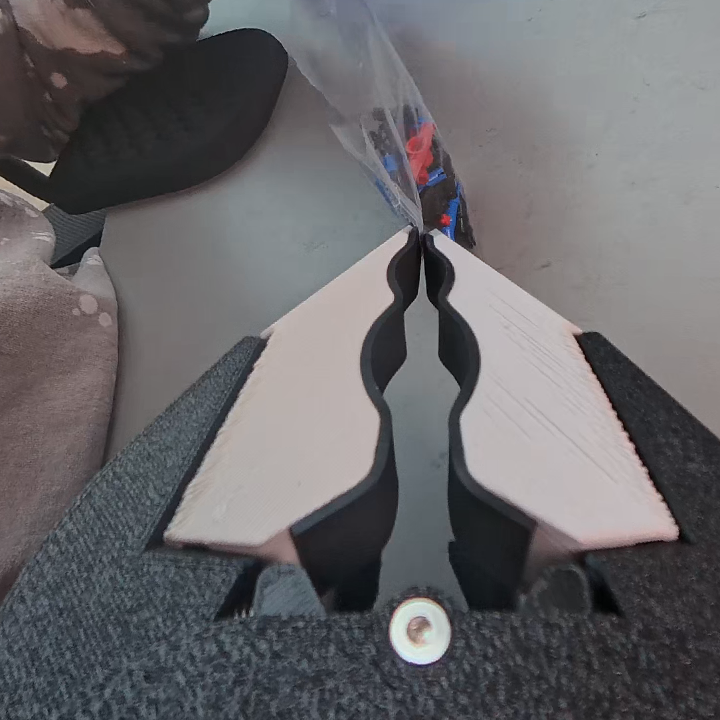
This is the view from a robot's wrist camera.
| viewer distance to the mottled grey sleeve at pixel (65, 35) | 13.0 inches. |
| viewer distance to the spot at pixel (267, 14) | 14.7 inches. |
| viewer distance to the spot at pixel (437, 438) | 7.2 inches. |
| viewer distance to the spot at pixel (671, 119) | 7.1 inches. |
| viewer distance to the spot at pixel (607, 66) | 8.0 inches. |
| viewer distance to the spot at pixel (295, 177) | 10.9 inches. |
